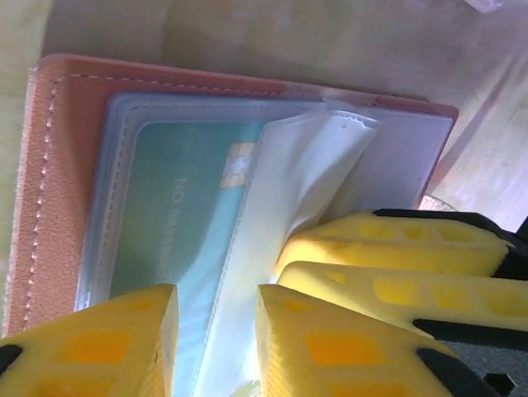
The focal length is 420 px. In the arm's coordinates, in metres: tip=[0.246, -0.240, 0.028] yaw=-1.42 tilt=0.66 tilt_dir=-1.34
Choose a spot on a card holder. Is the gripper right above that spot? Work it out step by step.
Card holder: at (46, 180)
Spot straight below the gripper: (196, 259)
Offset right in the picture ~ -0.029 m
Offset up in the picture ~ 0.030 m
Picture right, in the arm's axes = (cos(yaw), sin(yaw)) = (cos(-1.42), sin(-1.42)) = (0.150, -0.989)
Picture up, in the arm's axes = (-sin(yaw), cos(yaw)) = (0.989, 0.150)
Move = offset right * picture right + offset up * picture up = -0.029 * (0.150, -0.989) + 0.030 * (0.989, 0.150) = (0.025, 0.033) m
Target = tip + move = (0.246, -0.240) + (0.025, 0.033) = (0.271, -0.207) m
Length of the move = sqrt(0.025**2 + 0.033**2) = 0.041 m
Lined up (within 0.02 m)? 0.041 >= 0.02, so no
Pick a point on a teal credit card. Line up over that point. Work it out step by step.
Teal credit card: at (180, 212)
Spot straight below the gripper: (196, 259)
Offset right in the picture ~ -0.005 m
Offset up in the picture ~ 0.016 m
Picture right, in the arm's axes = (cos(yaw), sin(yaw)) = (cos(-1.42), sin(-1.42)) = (0.150, -0.989)
Picture up, in the arm's axes = (-sin(yaw), cos(yaw)) = (0.989, 0.150)
Move = offset right * picture right + offset up * picture up = -0.005 * (0.150, -0.989) + 0.016 * (0.989, 0.150) = (0.015, 0.007) m
Target = tip + move = (0.246, -0.240) + (0.015, 0.007) = (0.261, -0.233) m
Length of the move = sqrt(0.015**2 + 0.007**2) = 0.017 m
Lined up before the move (within 0.02 m)? 0.017 < 0.02, so yes
